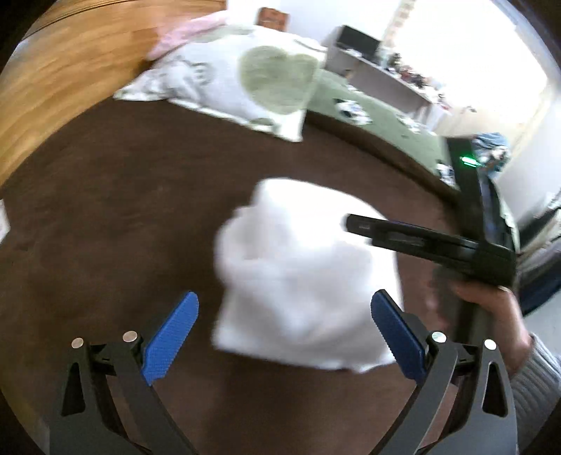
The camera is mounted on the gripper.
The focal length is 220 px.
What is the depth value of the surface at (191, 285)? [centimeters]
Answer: The surface at (191, 285) sits about 26.9 centimeters away.
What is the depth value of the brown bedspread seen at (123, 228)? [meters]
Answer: About 0.275 meters from the camera.
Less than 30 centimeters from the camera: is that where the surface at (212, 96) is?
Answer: no
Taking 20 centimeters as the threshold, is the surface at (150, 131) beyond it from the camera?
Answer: yes
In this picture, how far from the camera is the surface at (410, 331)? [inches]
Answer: Around 2.8 inches.
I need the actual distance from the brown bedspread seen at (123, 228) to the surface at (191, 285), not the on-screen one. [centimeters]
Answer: They're about 15.3 centimeters apart.
